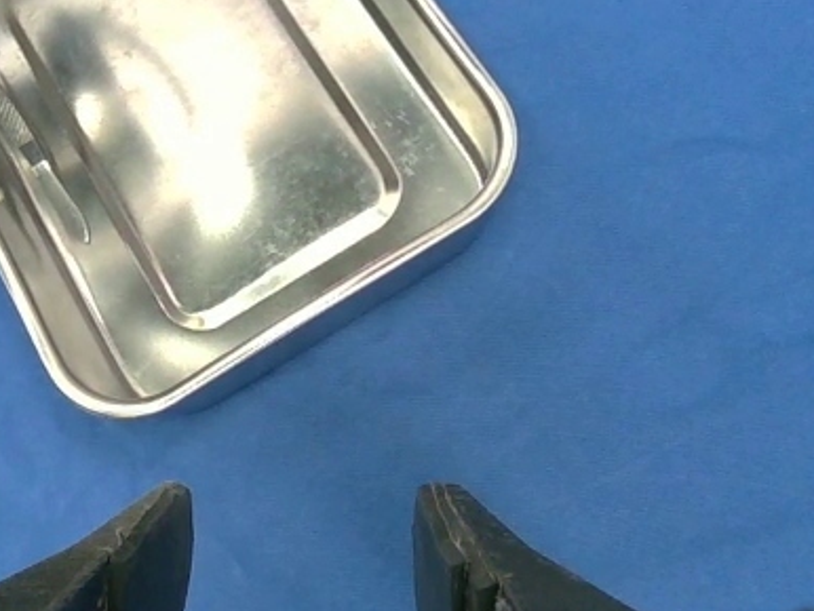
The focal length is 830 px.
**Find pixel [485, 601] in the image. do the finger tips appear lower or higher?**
Higher.

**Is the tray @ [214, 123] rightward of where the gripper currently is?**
No.

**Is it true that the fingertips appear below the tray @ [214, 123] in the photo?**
Yes.

